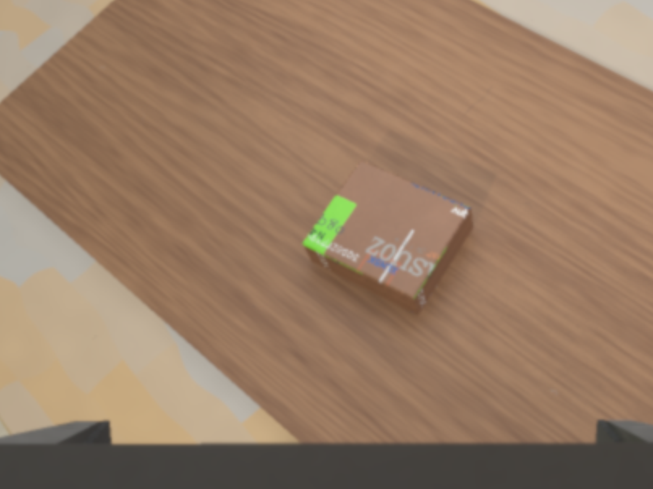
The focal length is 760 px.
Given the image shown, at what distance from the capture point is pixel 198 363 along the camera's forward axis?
1.346 ft

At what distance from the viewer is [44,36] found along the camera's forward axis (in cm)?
56.1

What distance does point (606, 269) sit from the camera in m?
0.381

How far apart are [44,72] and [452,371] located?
0.352 m

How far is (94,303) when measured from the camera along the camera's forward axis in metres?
0.444

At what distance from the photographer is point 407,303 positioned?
1.265ft

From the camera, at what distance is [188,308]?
42.5cm

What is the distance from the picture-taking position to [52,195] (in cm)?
48.6

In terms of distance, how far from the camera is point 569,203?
15.91 inches

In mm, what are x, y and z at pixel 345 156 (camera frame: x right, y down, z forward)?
(12, -51, 451)

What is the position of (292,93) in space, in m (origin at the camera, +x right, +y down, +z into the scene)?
(-0.021, -0.092, 0.483)

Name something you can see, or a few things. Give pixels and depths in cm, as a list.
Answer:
- box (389, 235): 39.3 cm
